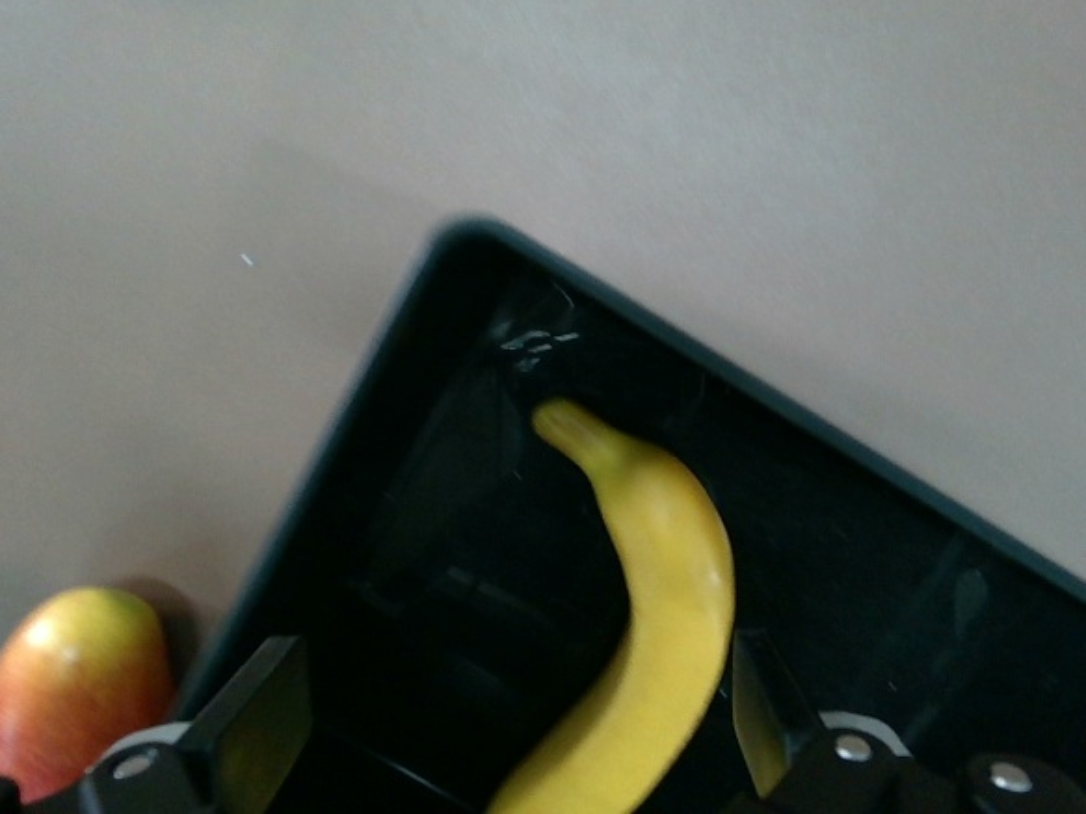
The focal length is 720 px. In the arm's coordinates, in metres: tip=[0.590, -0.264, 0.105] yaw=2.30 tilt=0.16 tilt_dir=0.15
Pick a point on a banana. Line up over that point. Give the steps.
Banana: at (605, 757)
Spot straight below the gripper: (569, 473)
Error right in the picture ≈ 0.014 m
Error up in the picture ≈ -0.093 m
Picture right, in the arm's axes = (cos(yaw), sin(yaw)) = (cos(2.30), sin(2.30)) = (-0.666, 0.746)
Picture up, in the arm's axes = (-sin(yaw), cos(yaw)) = (-0.746, -0.666)
Move = error right × picture right + error up × picture up = 0.014 × (-0.666, 0.746) + (-0.093) × (-0.746, -0.666) = (0.060, 0.072) m
Goal = tip + move = (0.590, -0.264) + (0.060, 0.072) = (0.650, -0.192) m
Distance to move = √(0.060² + 0.072²) = 0.094 m
Lined up already (within 0.02 m)? 0.094 ≥ 0.02, so no
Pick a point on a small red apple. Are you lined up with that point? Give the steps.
Small red apple: at (79, 679)
Spot straight below the gripper: (569, 473)
Error right in the picture ≈ -0.178 m
Error up in the picture ≈ -0.064 m
Picture right, in the arm's axes = (cos(yaw), sin(yaw)) = (cos(2.30), sin(2.30)) = (-0.666, 0.746)
Picture up, in the arm's axes = (-sin(yaw), cos(yaw)) = (-0.746, -0.666)
Move = error right × picture right + error up × picture up = -0.178 × (-0.666, 0.746) + (-0.064) × (-0.746, -0.666) = (0.166, -0.090) m
Goal = tip + move = (0.590, -0.264) + (0.166, -0.090) = (0.756, -0.354) m
Distance to move = √(0.166² + (-0.090)²) = 0.189 m
Lined up (within 0.02 m)? 0.189 ≥ 0.02, so no
